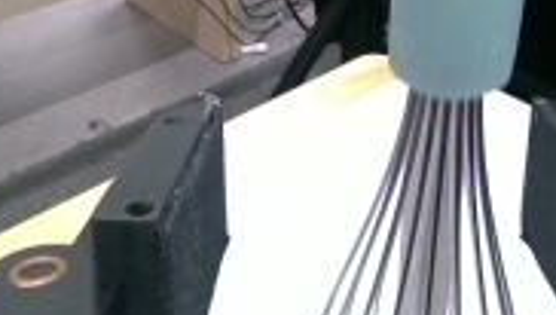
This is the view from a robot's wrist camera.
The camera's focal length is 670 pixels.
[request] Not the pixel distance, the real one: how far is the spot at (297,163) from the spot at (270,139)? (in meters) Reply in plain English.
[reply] My estimate is 0.04 m.
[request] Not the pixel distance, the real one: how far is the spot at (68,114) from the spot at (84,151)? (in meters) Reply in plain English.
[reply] My estimate is 0.17 m.
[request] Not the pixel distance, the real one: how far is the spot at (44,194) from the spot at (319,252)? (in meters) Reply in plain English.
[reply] My estimate is 1.13 m.
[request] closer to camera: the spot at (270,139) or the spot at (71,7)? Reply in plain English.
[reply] I'd say the spot at (270,139).
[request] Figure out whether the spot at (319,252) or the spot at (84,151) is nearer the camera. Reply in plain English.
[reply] The spot at (319,252) is closer to the camera.
